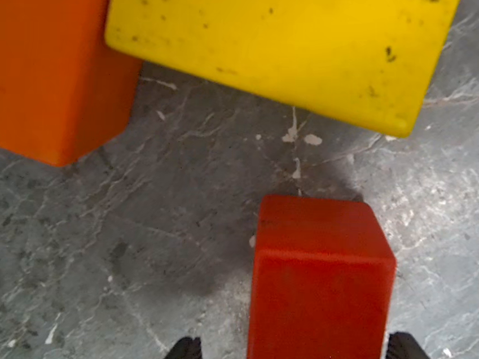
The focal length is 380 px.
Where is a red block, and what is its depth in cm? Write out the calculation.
Location: (323, 254)
Opposite edges: (249, 341), (381, 352)
Apparent span = √((381 − 249)² + (352 − 341)²) = 132 px
Real span ≈ 2.8 cm
Distance = focal length × real span ÷ apparent span = 380 × 2.8 ÷ 132 = 8.1 cm
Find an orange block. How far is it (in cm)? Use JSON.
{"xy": [14, 78], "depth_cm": 6.5}
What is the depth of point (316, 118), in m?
0.099
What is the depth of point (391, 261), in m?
0.077
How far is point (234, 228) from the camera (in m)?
0.106
